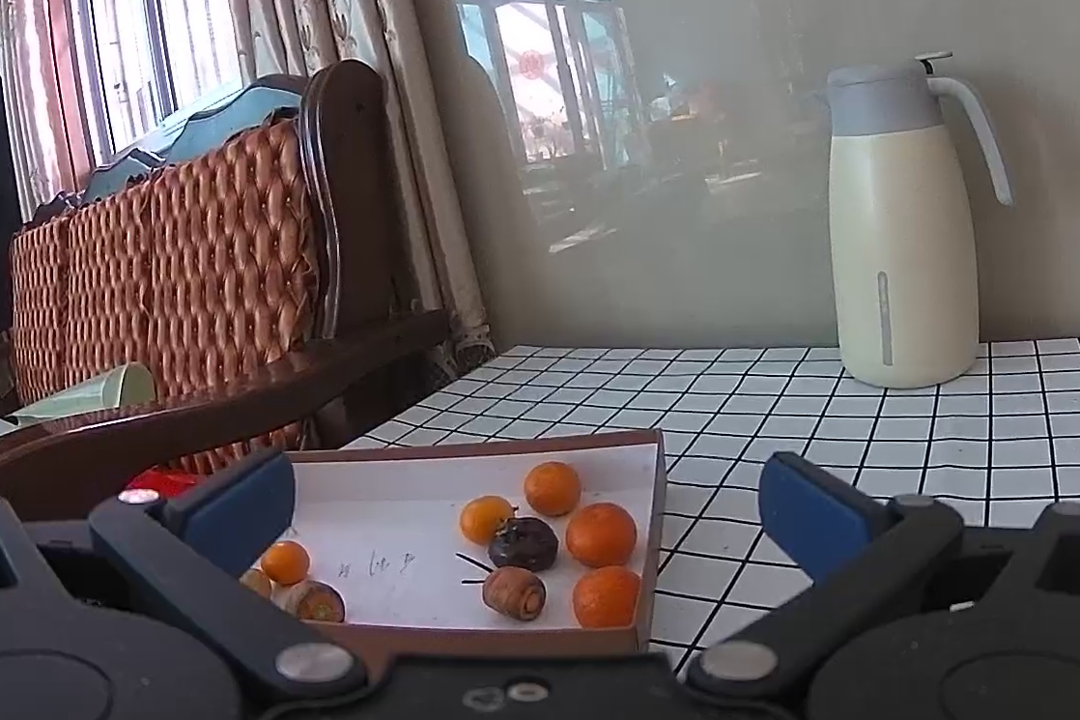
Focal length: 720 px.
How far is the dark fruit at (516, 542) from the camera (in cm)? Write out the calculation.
Physical span ≈ 4.0 cm
Opposite edges: (492, 539), (557, 547)
Span in pixels = √((557 − 492)² + (547 − 539)²) = 65 px
Depth = focal length × physical span / span in pixels = 720 × 4.0 / 65 = 44.3 cm
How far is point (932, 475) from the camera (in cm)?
41.6
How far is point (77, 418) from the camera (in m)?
0.569
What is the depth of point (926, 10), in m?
0.571
